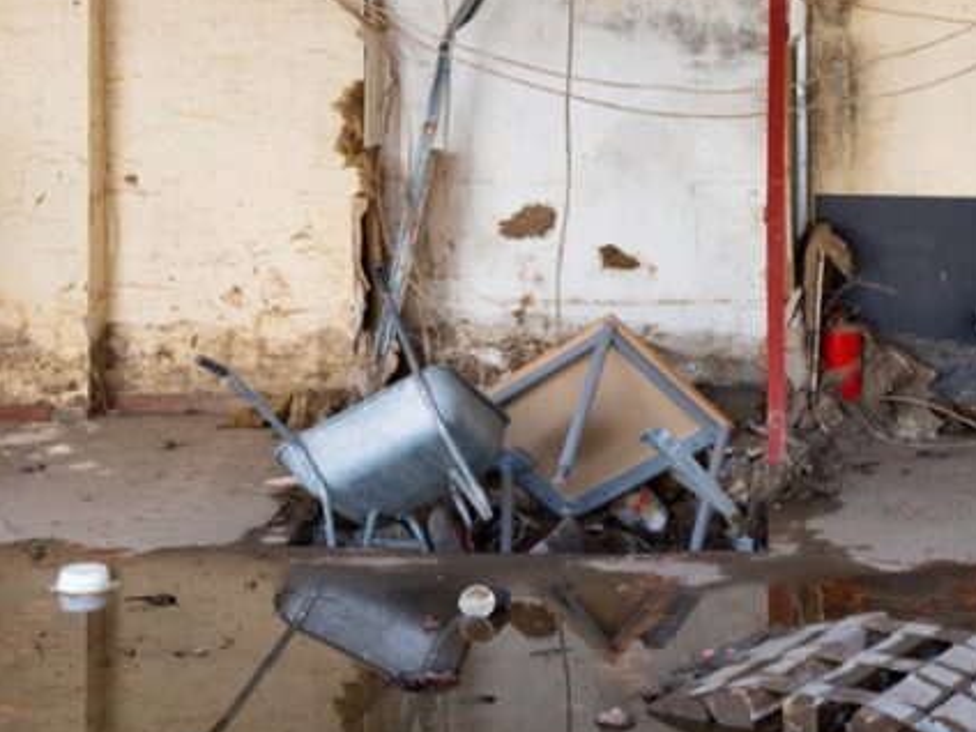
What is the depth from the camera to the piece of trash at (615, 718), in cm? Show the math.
Opposite edges: (595, 719), (635, 719)
True span across the line of sight ≈ 11.2 cm
Span in the image = 635 - 595 = 40 px
Focal length ≈ 1980 px
Depth = focal length · true span / span in the image = 1980 · 11.2 / 40 = 554.4 cm
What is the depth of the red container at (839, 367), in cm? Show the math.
Opposite edges: (844, 322), (844, 400)
True span across the line of sight ≈ 36.5 cm
Span in the image = 400 - 322 = 78 px
Depth = focal length · true span / span in the image = 1980 · 36.5 / 78 = 926.5 cm
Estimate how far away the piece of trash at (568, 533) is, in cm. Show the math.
Opposite edges: (528, 551), (599, 548)
True span across the line of sight ≈ 28.7 cm
Span in the image = √((599 - 528)² + (551 - 548)²) = 71 px
Depth = focal length · true span / span in the image = 1980 · 28.7 / 71 = 800.4 cm
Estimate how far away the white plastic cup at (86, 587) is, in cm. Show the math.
Opposite edges: (50, 587), (114, 587)
True span across the line of sight ≈ 22.5 cm
Span in the image = 114 - 50 = 64 px
Depth = focal length · true span / span in the image = 1980 · 22.5 / 64 = 696.1 cm
